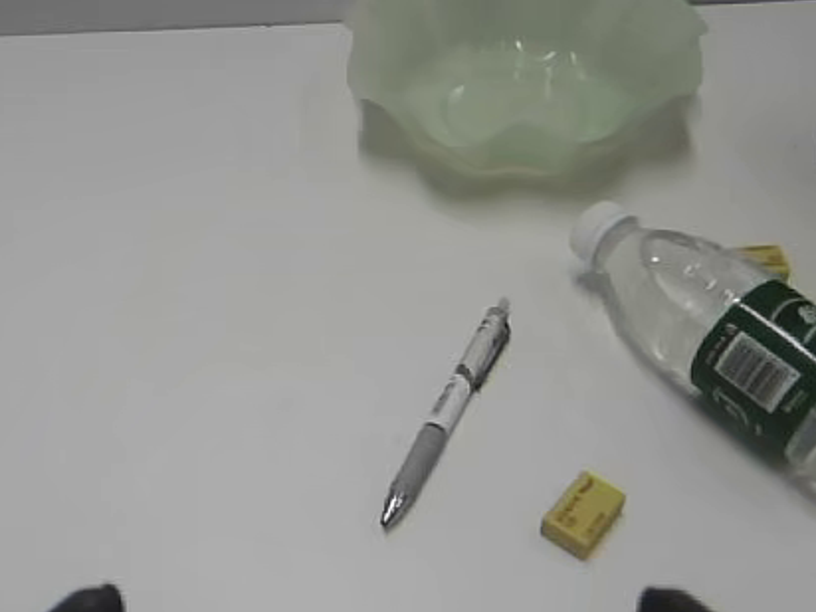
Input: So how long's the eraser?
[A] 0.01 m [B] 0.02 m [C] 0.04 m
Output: C
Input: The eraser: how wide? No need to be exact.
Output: 0.02 m
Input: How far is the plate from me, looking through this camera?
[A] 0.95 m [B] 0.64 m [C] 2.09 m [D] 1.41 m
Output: B
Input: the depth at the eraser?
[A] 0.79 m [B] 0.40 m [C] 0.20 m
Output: B
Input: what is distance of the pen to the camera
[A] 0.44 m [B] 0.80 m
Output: A
